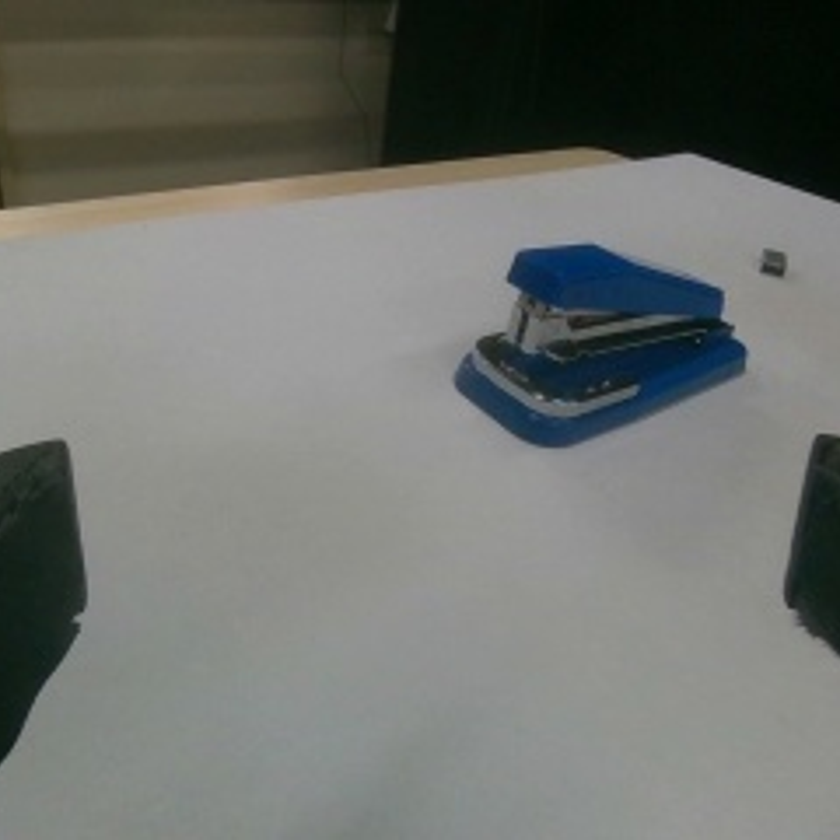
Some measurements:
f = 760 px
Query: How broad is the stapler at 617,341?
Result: 0.069 m
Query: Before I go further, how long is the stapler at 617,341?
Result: 0.110 m
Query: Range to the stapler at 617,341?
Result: 0.291 m
